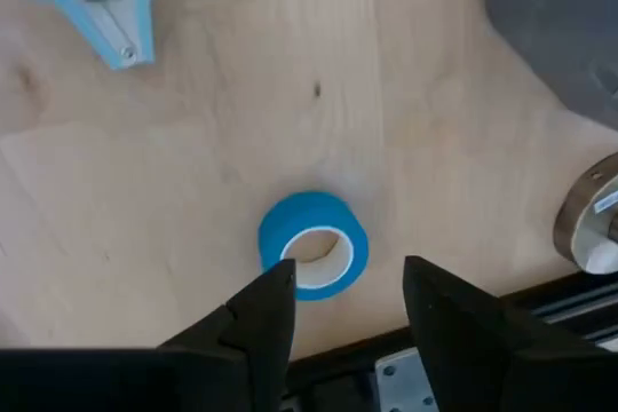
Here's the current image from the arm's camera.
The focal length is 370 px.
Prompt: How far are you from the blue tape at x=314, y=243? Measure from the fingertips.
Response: approximately 0.124 m

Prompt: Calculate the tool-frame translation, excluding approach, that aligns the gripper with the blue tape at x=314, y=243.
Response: left by 0.009 m, down by 0.047 m

